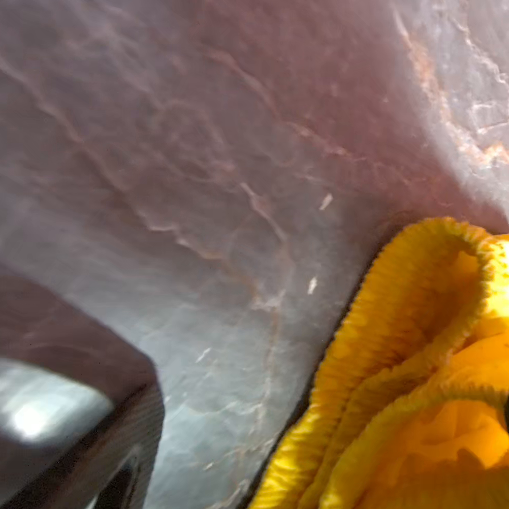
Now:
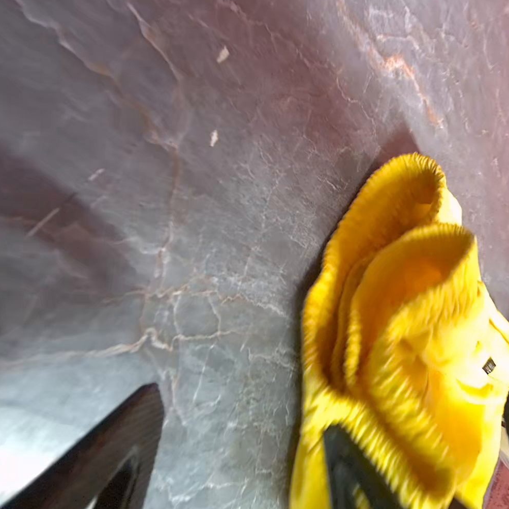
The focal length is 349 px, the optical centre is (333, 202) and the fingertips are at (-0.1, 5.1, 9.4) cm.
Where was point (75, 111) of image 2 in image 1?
[187, 301]
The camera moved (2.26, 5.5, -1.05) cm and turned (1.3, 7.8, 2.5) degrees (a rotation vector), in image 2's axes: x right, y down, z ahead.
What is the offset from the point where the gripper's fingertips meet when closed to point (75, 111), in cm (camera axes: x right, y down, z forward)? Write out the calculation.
In image 1: (187, 301)
Lens distortion: small
With the camera's turn undone = (187, 301) rotated by (-1.3, -7.8, -2.5) degrees = (131, 325)
Disparity in y = 325 - 111 = 214 px
Pixels from centre = 325 - 202 = 123 px
Depth = (focal length × move down - pixels from centre × move ahead) / disparity = (349 × 5.5 - 123 × (-1.05)) / 214 = (1919.5 - (-129.15)) / 214 = 2048.65 / 214 = 9.6 cm
Right of the camera = (x - centre x) × depth / focal length = (75 - 333) × 9.6 / 349 = -7.1 cm
Down from the camera = (y - centre y) × depth / focal length = (111 - 202) × 9.6 / 349 = -2.5 cm
Offset = (right, down, depth) - fingertips = (-7.1, -2.5, 9.6) - (-0.1, 5.1, 9.4) = (-7.0, -7.6, 0.2) cm
Between the fingers? no
